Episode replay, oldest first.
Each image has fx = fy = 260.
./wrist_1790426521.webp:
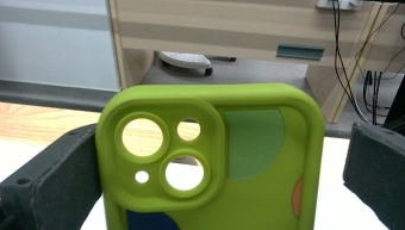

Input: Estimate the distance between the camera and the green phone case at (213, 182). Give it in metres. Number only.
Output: 0.090
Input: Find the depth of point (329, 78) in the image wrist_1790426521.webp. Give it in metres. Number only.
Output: 1.479
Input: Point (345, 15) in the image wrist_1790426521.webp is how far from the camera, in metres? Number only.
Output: 1.108
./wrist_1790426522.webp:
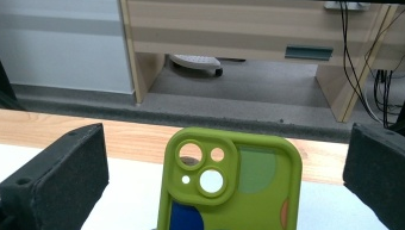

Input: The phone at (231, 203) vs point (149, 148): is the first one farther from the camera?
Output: No.
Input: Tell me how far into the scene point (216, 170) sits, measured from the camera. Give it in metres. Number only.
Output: 0.150
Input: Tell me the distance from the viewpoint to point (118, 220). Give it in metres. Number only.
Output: 0.244
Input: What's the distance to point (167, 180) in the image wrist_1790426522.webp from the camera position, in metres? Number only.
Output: 0.147
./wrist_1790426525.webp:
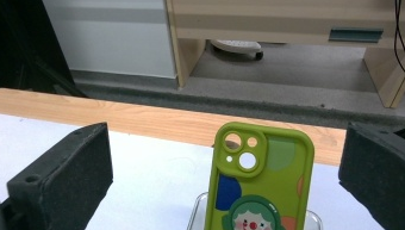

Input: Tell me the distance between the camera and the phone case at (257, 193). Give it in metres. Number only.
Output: 0.203
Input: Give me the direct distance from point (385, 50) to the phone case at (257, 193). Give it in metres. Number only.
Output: 1.639
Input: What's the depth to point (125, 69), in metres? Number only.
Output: 1.658
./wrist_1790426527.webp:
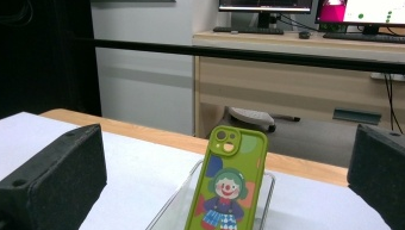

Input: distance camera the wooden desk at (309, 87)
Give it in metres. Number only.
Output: 1.374
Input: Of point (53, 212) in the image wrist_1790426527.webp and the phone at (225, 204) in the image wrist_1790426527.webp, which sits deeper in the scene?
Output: phone at (225, 204) in the image wrist_1790426527.webp
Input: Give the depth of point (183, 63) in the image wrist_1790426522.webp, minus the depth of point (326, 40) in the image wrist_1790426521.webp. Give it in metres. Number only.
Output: 0.662
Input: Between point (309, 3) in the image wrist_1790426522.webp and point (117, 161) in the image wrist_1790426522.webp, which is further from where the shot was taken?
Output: point (309, 3) in the image wrist_1790426522.webp
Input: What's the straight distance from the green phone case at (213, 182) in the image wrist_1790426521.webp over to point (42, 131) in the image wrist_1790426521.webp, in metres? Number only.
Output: 0.307
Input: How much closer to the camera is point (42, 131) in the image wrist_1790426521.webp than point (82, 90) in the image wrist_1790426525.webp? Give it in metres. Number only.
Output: 1.402
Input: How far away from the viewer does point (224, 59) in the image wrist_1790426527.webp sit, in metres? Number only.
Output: 1.508
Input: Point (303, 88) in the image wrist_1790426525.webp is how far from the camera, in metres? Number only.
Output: 1.576
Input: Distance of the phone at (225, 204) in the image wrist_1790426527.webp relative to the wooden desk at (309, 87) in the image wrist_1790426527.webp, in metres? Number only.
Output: 1.224
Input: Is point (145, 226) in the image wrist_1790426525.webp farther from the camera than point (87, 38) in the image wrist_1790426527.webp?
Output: No.
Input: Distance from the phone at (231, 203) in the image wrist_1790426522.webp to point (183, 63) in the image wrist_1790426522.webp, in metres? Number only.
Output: 1.761
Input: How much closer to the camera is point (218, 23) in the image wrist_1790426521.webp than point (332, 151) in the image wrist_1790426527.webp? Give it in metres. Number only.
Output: 0.567
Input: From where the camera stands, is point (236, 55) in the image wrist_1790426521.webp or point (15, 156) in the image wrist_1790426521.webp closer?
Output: point (15, 156) in the image wrist_1790426521.webp
